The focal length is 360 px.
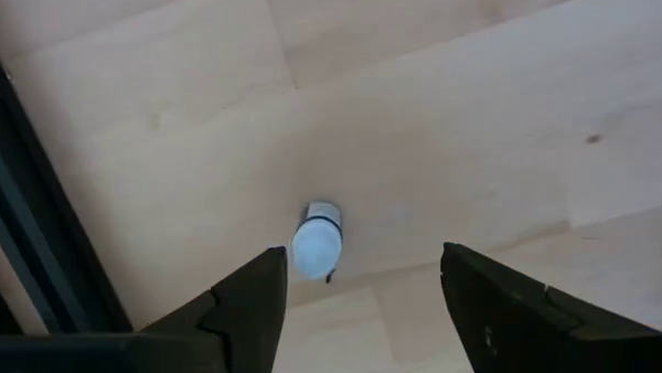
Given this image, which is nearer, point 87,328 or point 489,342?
point 489,342

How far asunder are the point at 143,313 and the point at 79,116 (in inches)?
3.68

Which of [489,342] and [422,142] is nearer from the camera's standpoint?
[489,342]

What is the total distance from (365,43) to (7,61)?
14.3cm

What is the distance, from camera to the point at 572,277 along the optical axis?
0.532 feet

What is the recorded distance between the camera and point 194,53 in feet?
0.462

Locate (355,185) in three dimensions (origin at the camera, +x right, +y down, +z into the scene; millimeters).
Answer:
(11, 0, 153)

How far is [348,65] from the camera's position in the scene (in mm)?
142

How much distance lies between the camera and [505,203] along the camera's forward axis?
15.4cm

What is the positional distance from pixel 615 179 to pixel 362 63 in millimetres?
119

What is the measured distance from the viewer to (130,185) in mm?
153

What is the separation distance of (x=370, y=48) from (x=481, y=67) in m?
0.045

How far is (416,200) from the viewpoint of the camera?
15.4 cm

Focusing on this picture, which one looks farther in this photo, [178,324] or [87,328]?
[87,328]

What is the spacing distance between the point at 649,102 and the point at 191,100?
0.186 m

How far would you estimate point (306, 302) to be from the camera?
0.166 m

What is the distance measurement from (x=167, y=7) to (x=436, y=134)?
0.117 metres

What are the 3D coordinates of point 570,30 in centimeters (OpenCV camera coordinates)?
(9.3, -6.1, 13.9)

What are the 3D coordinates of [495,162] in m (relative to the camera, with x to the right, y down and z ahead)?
(0.069, -0.010, 0.150)

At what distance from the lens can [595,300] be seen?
6.49 inches

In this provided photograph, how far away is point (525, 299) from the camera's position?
6.8 cm
